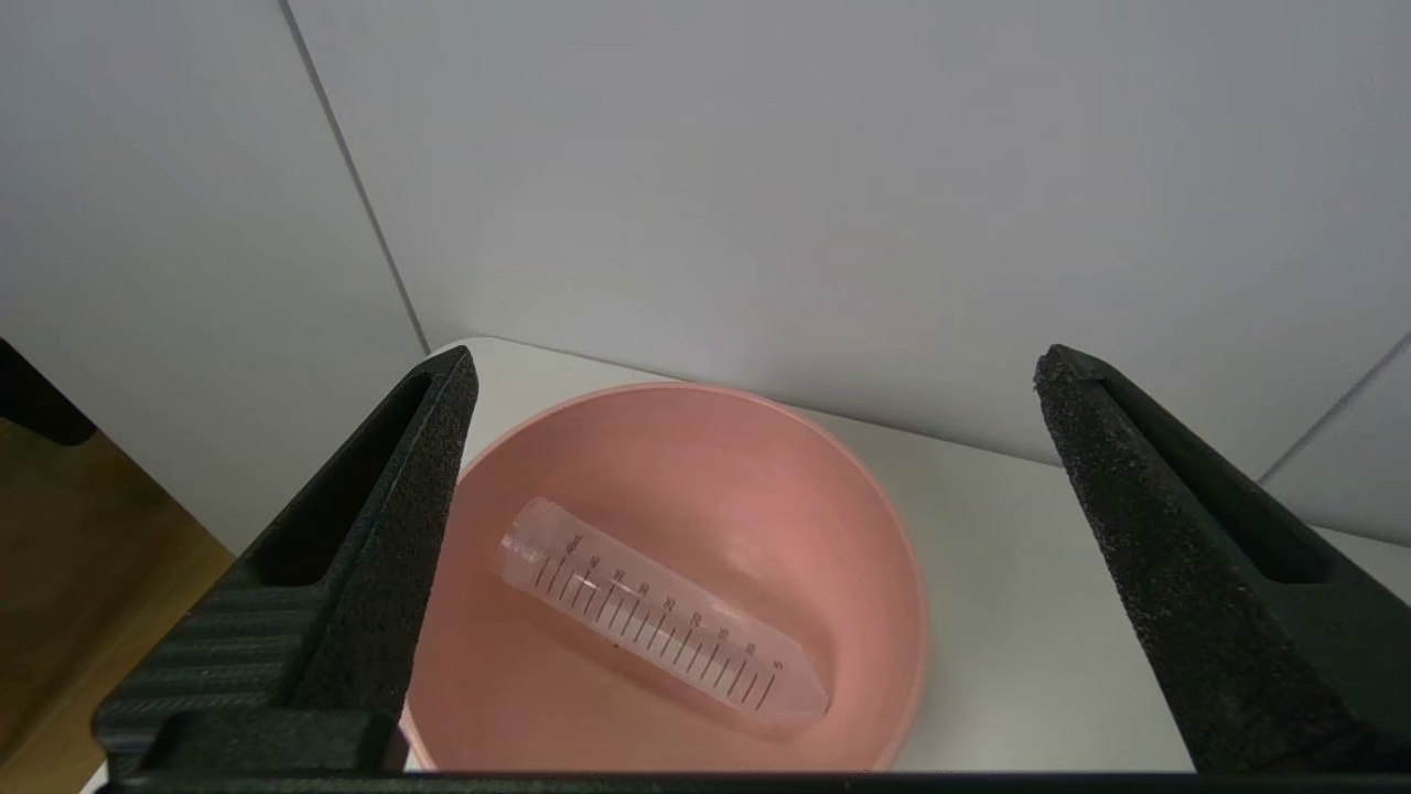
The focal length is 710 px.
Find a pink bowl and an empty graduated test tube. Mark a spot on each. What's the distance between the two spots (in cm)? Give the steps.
Pink bowl: at (882, 529), depth ≈ 22.7 cm
Empty graduated test tube: at (661, 619), depth ≈ 23.3 cm
Offset across the image ≈ 7.7 cm
Depth offset = 23.3 − 22.7 = 0.6 cm
Distance = √(offset across the image² + depth offset²) = √(7.7² + 0.6²) = 7.7 cm
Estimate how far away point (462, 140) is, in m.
0.28
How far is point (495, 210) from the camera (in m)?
0.31
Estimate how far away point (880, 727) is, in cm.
19.4
